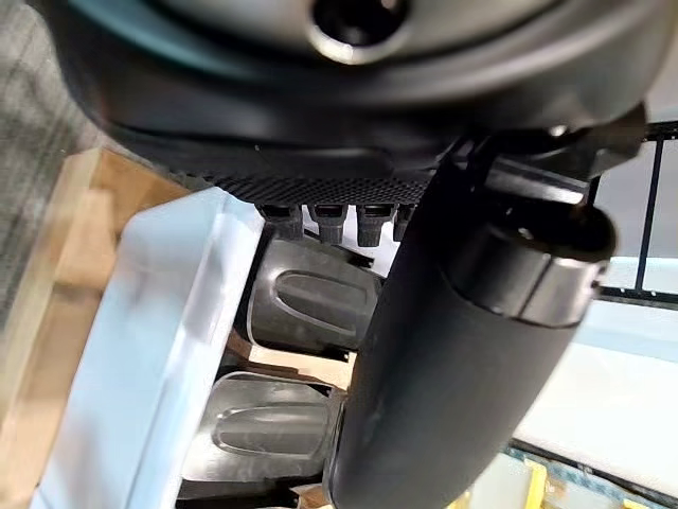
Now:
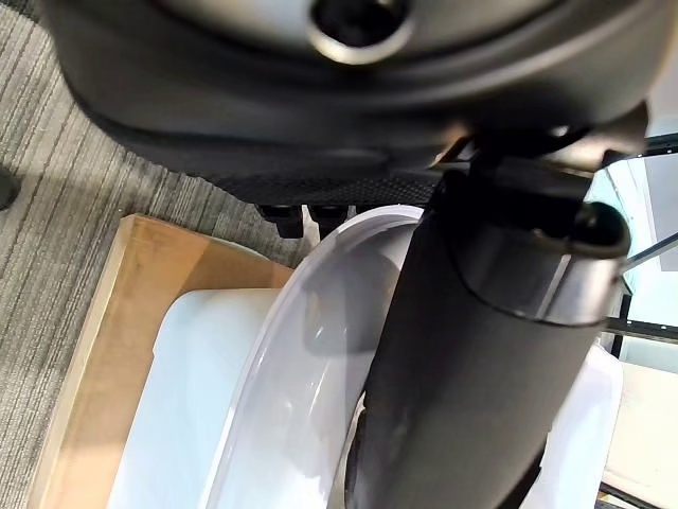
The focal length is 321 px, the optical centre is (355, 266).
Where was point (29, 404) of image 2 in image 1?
out of view
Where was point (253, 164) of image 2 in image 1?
on the gripper
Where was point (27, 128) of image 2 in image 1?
out of view
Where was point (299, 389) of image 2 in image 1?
[231, 205]
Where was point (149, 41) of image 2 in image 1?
on the gripper
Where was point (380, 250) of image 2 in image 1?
hidden
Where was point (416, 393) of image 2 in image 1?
on the gripper
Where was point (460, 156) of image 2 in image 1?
on the gripper
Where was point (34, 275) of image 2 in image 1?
out of view
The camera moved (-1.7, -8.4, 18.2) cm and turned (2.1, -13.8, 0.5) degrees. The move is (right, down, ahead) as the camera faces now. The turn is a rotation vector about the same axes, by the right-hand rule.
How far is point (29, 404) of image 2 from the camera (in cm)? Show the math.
In image 1: out of view, so can't triangulate
Estimated depth ≈ 39.3 cm
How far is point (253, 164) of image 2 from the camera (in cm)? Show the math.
In image 1: it moves with the camera, so can't triangulate
Estimated depth ≈ 6.0 cm
